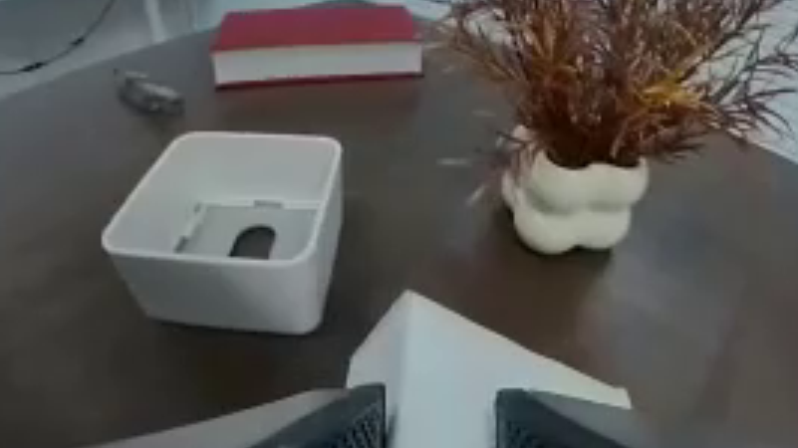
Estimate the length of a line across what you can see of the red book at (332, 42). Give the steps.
Physical size ~ 25.0 cm
Endpoints: (215, 51), (417, 36)
Size in pixels = sqrt((417 - 215)**2 + (51 - 36)**2) = 203 px
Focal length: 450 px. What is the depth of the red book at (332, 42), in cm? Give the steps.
Depth = focal length * physical size / size in pixels = 450 * 25.0 / 203 = 55.4 cm
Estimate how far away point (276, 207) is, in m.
0.342
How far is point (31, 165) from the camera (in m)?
0.367
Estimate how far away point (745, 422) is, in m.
0.213
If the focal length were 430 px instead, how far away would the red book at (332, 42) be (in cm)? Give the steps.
Depth = focal length * physical size / size in pixels = 430 * 25.0 / 203 = 53.0 cm
